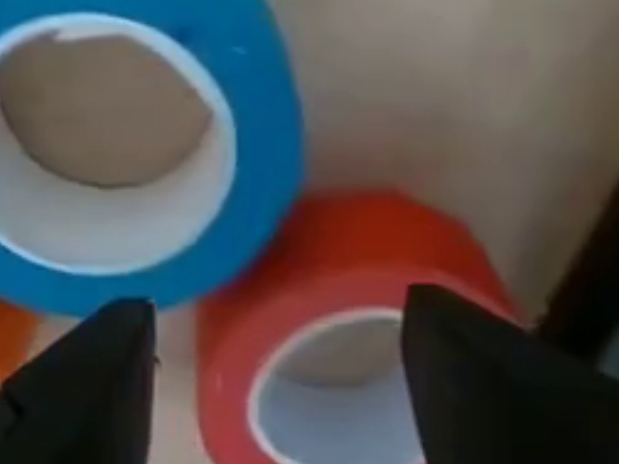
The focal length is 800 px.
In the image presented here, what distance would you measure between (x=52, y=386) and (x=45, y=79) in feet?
0.242

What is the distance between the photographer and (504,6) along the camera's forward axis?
13.5 cm

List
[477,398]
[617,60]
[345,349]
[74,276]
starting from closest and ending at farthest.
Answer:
[477,398]
[74,276]
[617,60]
[345,349]

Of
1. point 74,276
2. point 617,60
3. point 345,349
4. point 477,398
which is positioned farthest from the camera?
point 345,349

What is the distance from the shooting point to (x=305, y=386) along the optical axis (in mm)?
173

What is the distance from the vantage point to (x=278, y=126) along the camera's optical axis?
0.115 m

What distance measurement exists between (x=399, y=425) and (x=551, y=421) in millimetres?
91

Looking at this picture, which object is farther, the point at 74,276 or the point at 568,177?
the point at 568,177

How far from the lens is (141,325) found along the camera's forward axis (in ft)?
0.300

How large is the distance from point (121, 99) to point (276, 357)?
5.2cm

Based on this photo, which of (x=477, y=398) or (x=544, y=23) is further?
(x=544, y=23)

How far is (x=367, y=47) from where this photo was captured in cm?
13.6

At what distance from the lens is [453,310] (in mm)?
100

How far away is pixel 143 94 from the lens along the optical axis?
135 mm

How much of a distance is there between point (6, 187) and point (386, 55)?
2.65 inches

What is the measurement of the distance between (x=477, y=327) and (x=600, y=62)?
7.0cm

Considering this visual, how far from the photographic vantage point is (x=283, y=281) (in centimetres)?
13.6

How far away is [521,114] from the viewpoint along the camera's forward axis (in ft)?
0.482

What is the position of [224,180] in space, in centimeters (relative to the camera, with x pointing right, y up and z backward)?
(-1.3, 0.8, -11.8)

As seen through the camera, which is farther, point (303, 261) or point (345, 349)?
point (345, 349)

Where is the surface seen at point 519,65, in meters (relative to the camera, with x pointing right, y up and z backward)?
(0.035, 0.029, -0.141)

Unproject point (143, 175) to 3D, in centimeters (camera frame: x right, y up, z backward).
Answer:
(-3.1, 1.0, -14.4)
